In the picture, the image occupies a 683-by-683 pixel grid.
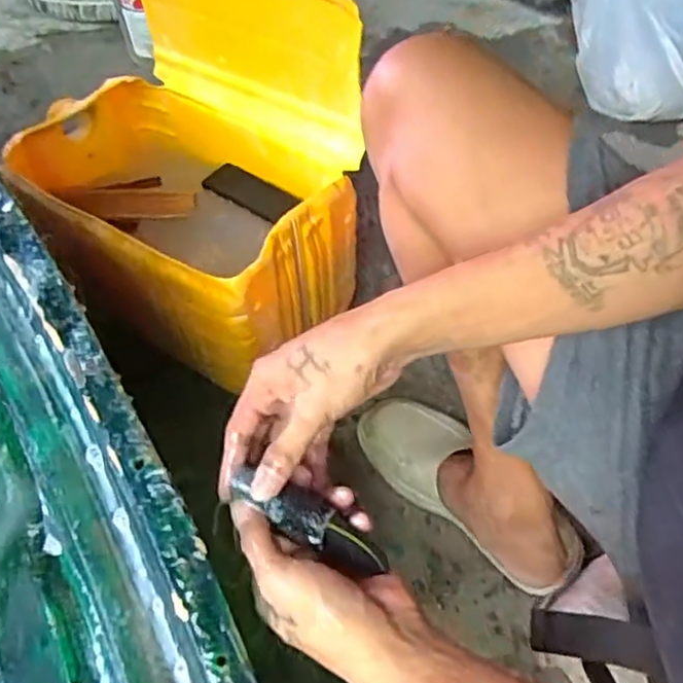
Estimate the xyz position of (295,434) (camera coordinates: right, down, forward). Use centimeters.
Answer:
(-2.9, 5.8, 41.7)

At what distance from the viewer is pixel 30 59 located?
146.1 cm

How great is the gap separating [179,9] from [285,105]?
0.590 feet

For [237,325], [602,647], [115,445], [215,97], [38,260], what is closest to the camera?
[602,647]

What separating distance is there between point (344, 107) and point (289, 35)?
97mm

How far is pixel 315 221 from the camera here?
27.71 inches

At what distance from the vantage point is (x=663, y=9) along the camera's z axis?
1111mm

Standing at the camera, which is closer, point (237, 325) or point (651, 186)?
point (651, 186)

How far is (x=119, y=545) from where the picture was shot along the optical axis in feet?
1.367

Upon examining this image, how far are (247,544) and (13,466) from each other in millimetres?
181

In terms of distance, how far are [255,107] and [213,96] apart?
71mm

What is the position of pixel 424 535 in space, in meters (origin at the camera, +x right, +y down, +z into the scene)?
(0.089, 0.208, 0.730)

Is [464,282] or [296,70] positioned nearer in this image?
[464,282]

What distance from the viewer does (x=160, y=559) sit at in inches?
16.04

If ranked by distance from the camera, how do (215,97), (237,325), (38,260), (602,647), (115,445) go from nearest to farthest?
(602,647) < (115,445) < (38,260) < (237,325) < (215,97)

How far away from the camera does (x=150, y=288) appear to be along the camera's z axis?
713 millimetres

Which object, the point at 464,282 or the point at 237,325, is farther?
the point at 237,325

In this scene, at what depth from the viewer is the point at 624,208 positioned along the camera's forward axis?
381 mm

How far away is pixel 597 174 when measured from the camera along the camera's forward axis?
1.492 ft

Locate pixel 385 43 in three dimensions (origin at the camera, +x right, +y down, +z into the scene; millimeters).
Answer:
(96, -655, 1388)

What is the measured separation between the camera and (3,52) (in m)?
1.456

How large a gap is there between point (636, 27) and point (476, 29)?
13.94 inches

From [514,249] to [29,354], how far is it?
1.132ft
